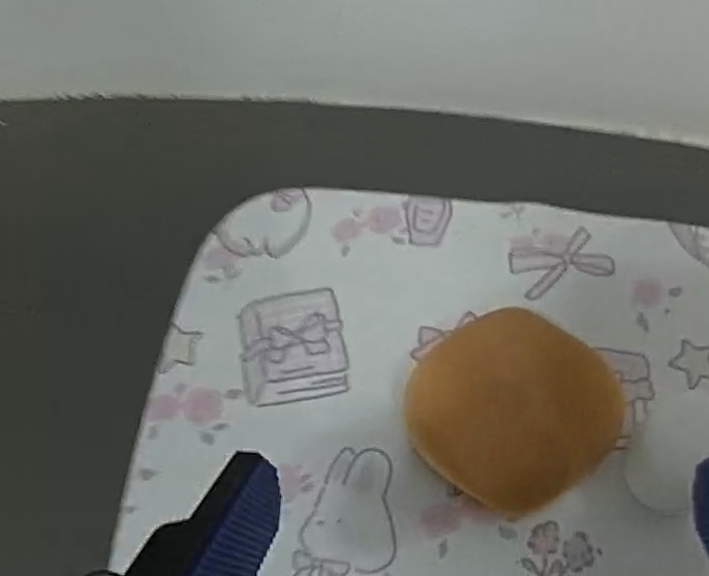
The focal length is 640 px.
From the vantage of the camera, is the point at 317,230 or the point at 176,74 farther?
the point at 176,74

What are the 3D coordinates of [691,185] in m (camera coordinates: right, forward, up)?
(0.143, 0.242, 0.045)

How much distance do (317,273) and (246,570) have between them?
144 mm

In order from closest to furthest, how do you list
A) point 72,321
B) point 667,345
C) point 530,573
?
point 530,573 < point 667,345 < point 72,321

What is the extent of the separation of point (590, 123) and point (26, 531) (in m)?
0.283

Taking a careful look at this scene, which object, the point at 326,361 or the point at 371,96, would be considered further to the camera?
the point at 371,96

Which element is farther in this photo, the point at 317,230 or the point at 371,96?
the point at 371,96

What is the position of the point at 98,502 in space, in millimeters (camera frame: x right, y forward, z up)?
(-90, 196, -71)

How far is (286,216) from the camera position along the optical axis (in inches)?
9.90

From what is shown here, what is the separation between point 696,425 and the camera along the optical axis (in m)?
0.162

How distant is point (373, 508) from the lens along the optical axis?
187 millimetres

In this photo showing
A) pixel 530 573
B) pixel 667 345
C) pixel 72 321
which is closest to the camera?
pixel 530 573

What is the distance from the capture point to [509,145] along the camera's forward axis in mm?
262

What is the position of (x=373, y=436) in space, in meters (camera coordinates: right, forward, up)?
(0.005, 0.199, -0.047)

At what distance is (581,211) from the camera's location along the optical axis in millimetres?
239

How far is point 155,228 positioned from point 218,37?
0.088 meters

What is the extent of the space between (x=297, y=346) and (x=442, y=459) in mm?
67

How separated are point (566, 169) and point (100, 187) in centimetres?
20.7

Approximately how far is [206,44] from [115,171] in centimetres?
7.0

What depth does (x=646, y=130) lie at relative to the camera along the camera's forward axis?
25.8 centimetres

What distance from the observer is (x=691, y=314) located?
0.209 meters

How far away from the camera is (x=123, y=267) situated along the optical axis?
24.7 centimetres

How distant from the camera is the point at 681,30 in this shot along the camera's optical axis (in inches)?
8.25
